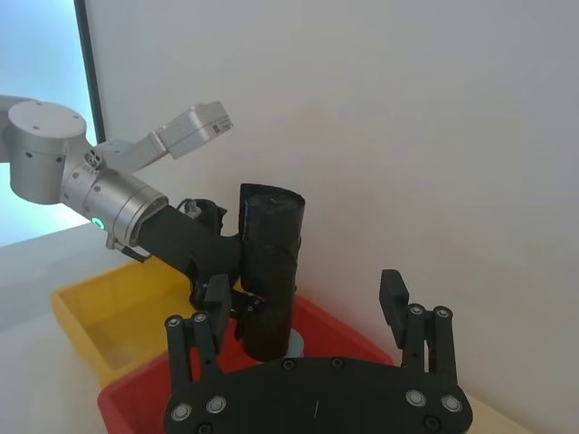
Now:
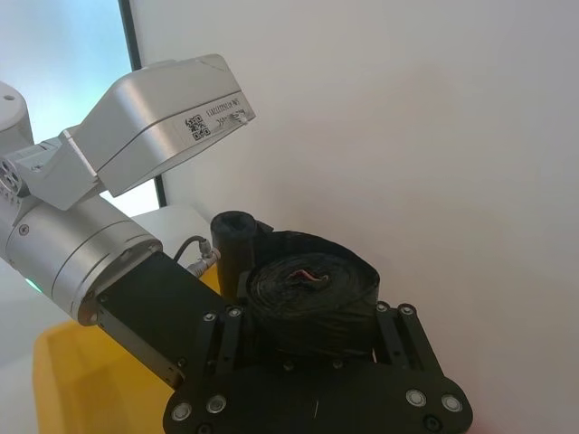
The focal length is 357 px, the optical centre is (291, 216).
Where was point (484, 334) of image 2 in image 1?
[358, 257]
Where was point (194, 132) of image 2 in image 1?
[215, 130]
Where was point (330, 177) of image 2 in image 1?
[264, 173]
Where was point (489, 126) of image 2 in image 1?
[348, 135]
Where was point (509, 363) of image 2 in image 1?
[372, 270]
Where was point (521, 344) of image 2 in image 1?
[375, 256]
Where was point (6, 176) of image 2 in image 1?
[90, 158]
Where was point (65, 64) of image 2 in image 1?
[19, 88]
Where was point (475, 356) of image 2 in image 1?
[356, 272]
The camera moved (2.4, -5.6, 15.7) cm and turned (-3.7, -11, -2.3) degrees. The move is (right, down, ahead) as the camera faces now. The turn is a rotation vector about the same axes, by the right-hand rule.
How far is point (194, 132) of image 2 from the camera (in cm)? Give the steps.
Same point in image 1: (215, 130)
Lens distortion: small
With the camera's turn undone = (215, 130) rotated by (3.7, 11, 2.3) degrees = (288, 106)
Disparity in x = 288 - 194 = 94 px
Pixels from centre = 288 - 291 = -3 px
Depth = (focal length * move right - pixels from centre * move ahead) / disparity = (357 * 2.4 - (-3) * 15.7) / 94 = (856.8 - (-47.1)) / 94 = 903.9 / 94 = 9.6 cm
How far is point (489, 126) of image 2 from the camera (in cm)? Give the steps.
Same point in image 1: (348, 135)
Lens distortion: small
With the camera's turn undone = (348, 135) rotated by (3.7, 11, 2.3) degrees = (427, 109)
Disparity in x = 427 - 489 = -62 px
Pixels from centre = 427 - 291 = 136 px
Depth = (focal length * move right - pixels from centre * move ahead) / disparity = (357 * 2.4 - 136 * 15.7) / (-62) = (856.8 - 2135.2) / (-62) = -1278.4 / (-62) = 20.6 cm
